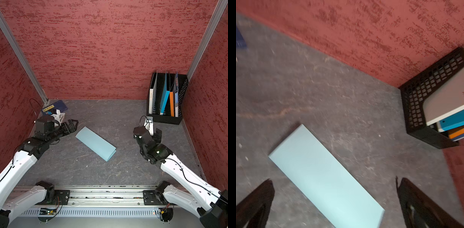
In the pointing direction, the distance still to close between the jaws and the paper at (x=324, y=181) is 145 mm.
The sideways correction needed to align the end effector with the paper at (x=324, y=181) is 27 mm left.
